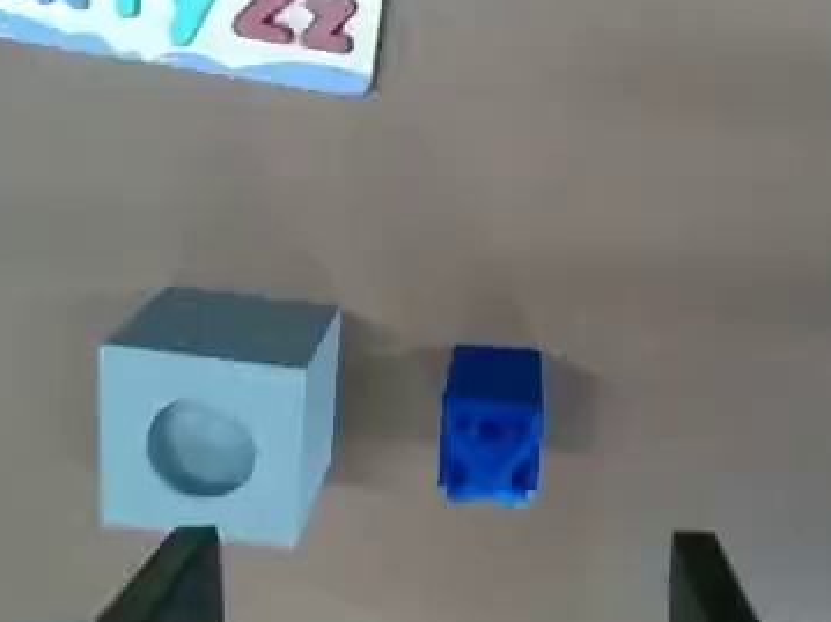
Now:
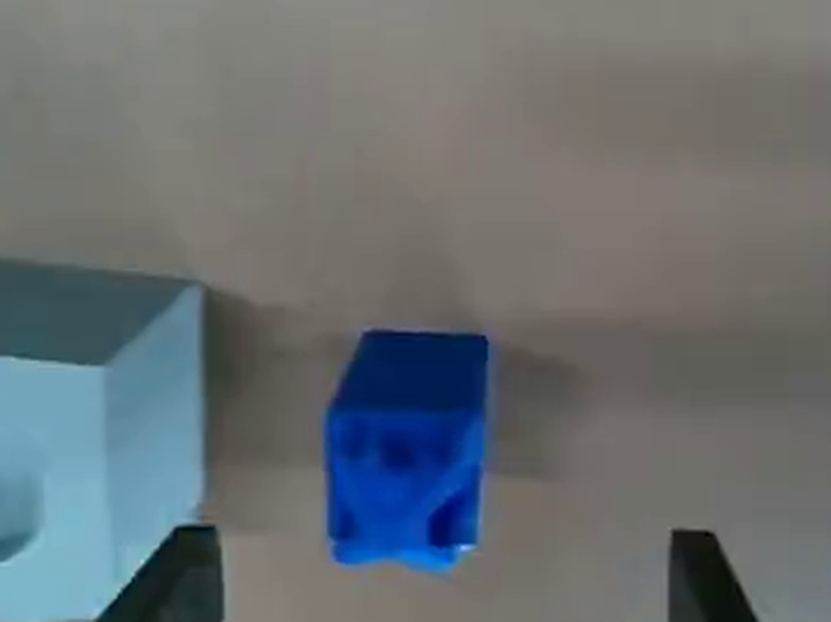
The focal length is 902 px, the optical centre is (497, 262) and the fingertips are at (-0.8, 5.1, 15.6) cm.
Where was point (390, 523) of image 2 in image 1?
[487, 474]
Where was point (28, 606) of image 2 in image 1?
[236, 526]
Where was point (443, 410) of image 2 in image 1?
[517, 403]
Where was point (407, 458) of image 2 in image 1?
[497, 432]
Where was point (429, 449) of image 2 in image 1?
[511, 427]
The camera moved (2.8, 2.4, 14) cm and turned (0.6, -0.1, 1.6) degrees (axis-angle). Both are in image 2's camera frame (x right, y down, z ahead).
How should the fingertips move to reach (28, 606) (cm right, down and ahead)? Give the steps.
Same point in image 1: (236, 526)
Lens distortion: small
With the camera's turn undone = (236, 526) rotated by (-0.6, 0.1, -1.6) degrees = (245, 543)
Shift in x = 245 - 28 = 217 px
Pixels from centre = 245 - 497 = -252 px
Depth = (focal length * move right - pixels from centre * move ahead) / shift = (902 * 2.8 - (-252) * 14) / 217 = (2525.6 - (-3528)) / 217 = 6053.6 / 217 = 27.9 cm
Right of the camera: about -14.7 cm
Down from the camera: about 10.8 cm
From the fingertips = (right, down, depth) - fingertips = (-14.7, 10.8, 27.9) - (-0.8, 5.1, 15.6) = (-13.9, 5.7, 12.3) cm
If I closed now, would that point be between the fingertips? no
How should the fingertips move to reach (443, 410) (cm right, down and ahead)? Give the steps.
Same point in image 1: (517, 403)
Lens distortion: small
With the camera's turn undone = (517, 403) rotated by (-0.6, 0.1, -1.6) degrees = (523, 412)
Shift in x = 523 - 443 = 80 px
Pixels from centre = 523 - 497 = 26 px
Depth = (focal length * move right - pixels from centre * move ahead) / shift = (902 * 2.8 - 26 * 14) / 80 = (2525.6 - 364) / 80 = 2161.6 / 80 = 27.0 cm
Right of the camera = (x - centre x) * depth / focal length = (443 - 497) * 27.0 / 902 = -1.6 cm
Down from the camera = (y - centre y) * depth / focal length = (410 - 262) * 27.0 / 902 = 4.4 cm
From the fingertips = (right, down, depth) - fingertips = (-1.6, 4.4, 27.0) - (-0.8, 5.1, 15.6) = (-0.8, -0.7, 11.4) cm
If I closed now, would that point be between the fingertips? no
